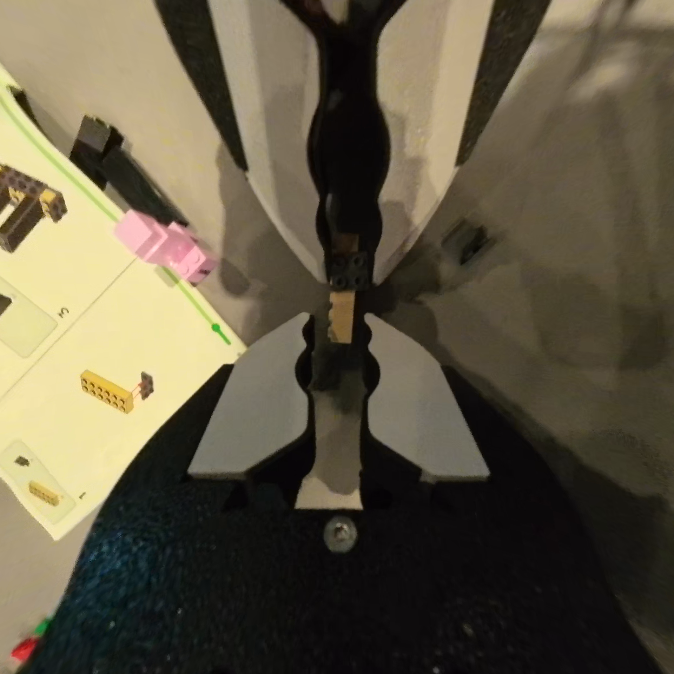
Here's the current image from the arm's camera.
- Not the pixel distance, the real one: how far is point (377, 165) from point (213, 480)?
A: 23.4in B: 5.8in C: 11.6in
- B
- How much distance separates the camera from point (377, 165)?
A: 7.8in B: 5.5in
- B
- Given point (395, 40) and point (672, 213), return the one farther from the camera.
A: point (395, 40) B: point (672, 213)
- B
- Is point (516, 493) more than 0.96in from where the picture was taken?
A: Yes B: No
- A
- Distance from point (672, 213) to point (395, 40)?
A: 6.0in B: 9.1in
- A
- How far away does point (602, 255) sit from the point where this was shot?
A: 3.6in B: 5.3in
- B
